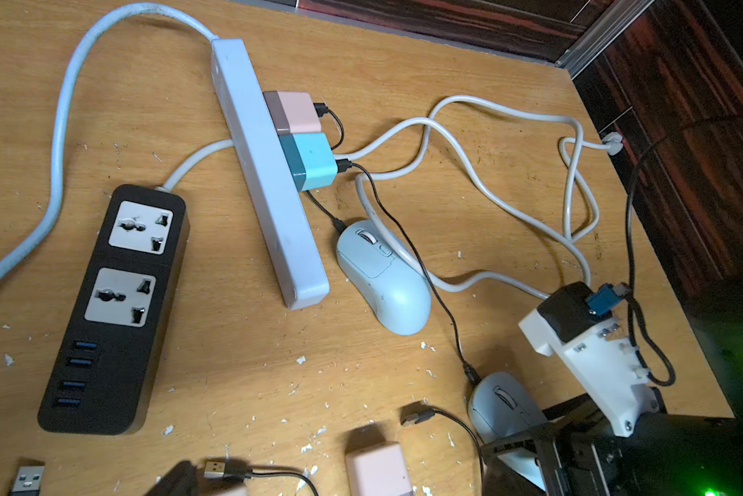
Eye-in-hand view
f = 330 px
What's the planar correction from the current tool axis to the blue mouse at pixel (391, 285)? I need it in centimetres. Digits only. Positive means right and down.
[+4.9, +3.4]
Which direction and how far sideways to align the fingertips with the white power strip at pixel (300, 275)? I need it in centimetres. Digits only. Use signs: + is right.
-2.4
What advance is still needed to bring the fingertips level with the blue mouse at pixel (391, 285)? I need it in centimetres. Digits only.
18.7
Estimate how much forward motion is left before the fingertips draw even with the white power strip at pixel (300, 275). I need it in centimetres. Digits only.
15.5
